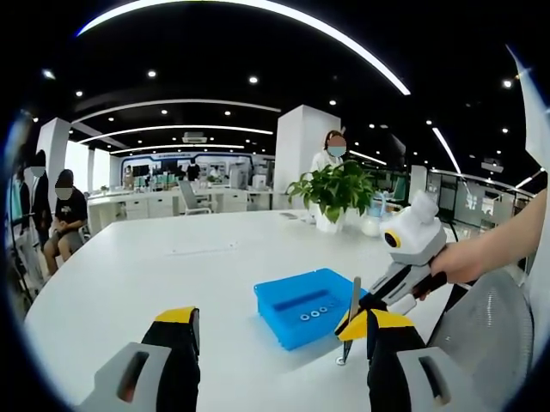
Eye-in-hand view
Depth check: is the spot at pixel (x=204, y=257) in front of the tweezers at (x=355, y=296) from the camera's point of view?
No.
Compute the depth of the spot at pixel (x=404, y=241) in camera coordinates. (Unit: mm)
177 mm.
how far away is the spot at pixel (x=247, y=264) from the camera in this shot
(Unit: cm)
Looks like 48.4 cm.
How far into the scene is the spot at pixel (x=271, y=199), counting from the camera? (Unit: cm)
421.5 cm.
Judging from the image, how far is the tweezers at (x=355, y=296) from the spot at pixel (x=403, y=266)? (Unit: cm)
About 8.0 cm, straight-line.
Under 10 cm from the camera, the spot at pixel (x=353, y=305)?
No.
